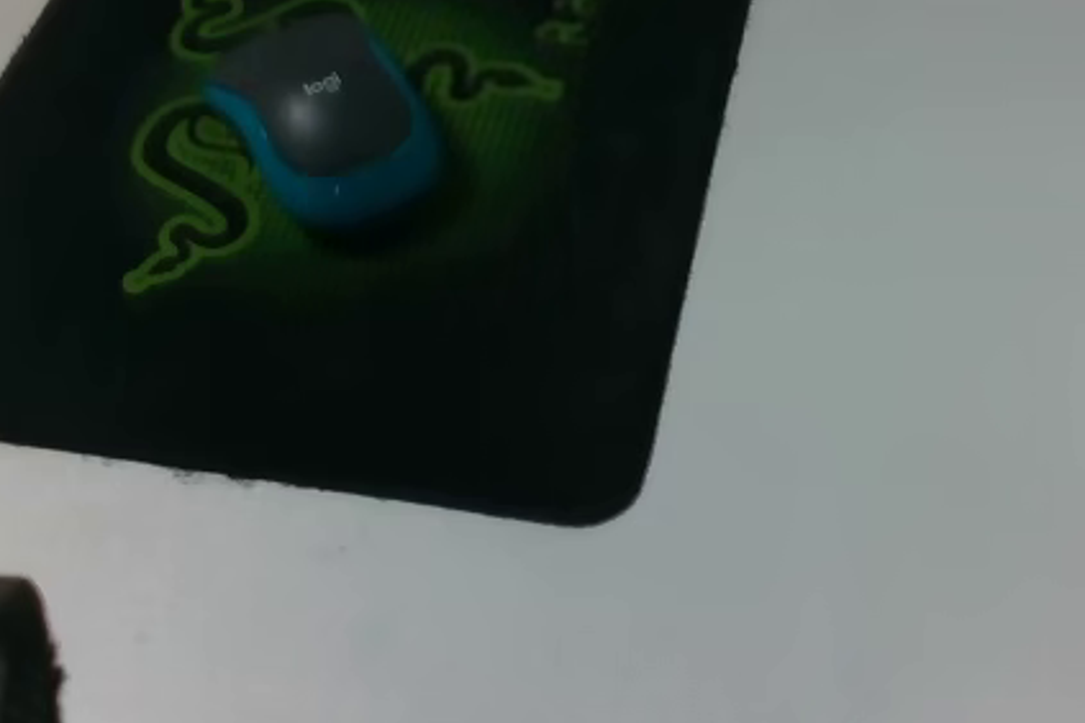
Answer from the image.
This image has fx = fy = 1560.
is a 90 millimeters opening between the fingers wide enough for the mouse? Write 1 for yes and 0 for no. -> 1
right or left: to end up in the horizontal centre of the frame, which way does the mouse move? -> Right.
